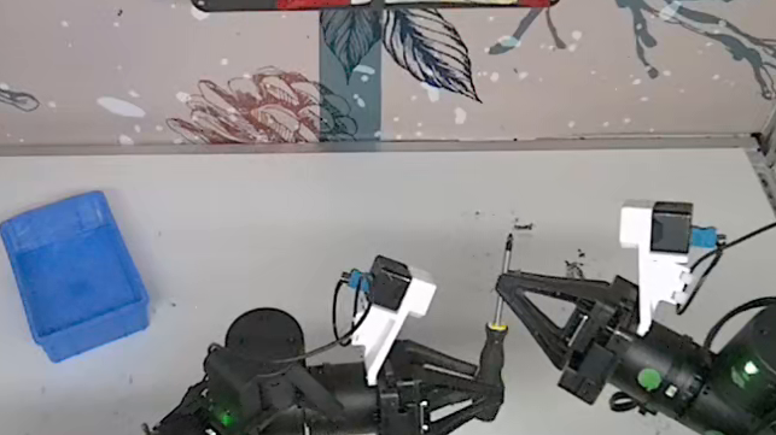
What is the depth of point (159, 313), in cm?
106.9
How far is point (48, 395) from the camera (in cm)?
99.0
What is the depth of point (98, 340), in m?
1.021
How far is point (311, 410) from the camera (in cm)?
67.1
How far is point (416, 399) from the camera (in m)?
0.663
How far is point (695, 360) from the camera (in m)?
0.617
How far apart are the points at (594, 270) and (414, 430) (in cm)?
51.4
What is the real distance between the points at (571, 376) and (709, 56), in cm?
72.6
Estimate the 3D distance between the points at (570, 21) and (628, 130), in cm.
22.7
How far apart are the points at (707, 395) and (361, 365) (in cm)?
24.9
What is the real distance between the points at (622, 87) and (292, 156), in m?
0.471
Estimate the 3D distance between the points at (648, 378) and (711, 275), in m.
0.087
